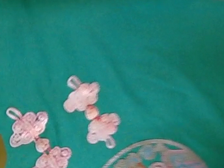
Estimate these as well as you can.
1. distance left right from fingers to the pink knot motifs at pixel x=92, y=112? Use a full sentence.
Measured sideways from the fingers, the position of the pink knot motifs at pixel x=92, y=112 is 0.8 inches left.
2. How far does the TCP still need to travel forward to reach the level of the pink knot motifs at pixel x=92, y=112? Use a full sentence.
The approach-axis offset between the TCP and the pink knot motifs at pixel x=92, y=112 is 3.9 inches.
